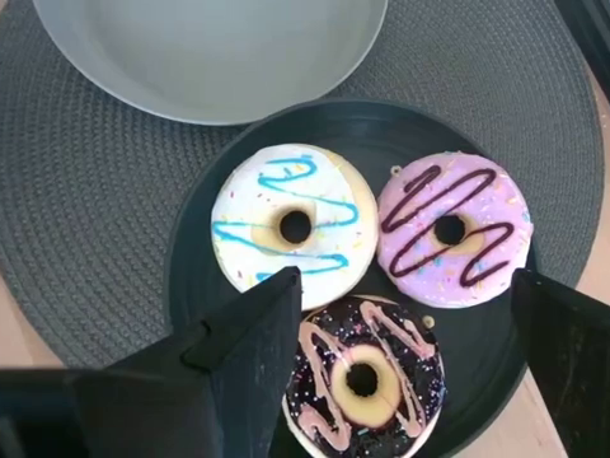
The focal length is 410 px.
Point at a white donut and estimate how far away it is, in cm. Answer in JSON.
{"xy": [295, 178], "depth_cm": 19.9}
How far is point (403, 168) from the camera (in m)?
0.222
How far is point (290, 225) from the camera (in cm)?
20.6
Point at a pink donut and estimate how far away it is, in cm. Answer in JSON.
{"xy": [453, 188], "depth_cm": 21.0}
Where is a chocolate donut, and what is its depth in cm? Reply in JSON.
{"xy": [362, 401], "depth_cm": 19.0}
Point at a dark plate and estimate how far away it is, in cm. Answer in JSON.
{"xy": [383, 134], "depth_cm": 24.1}
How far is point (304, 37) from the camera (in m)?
0.250
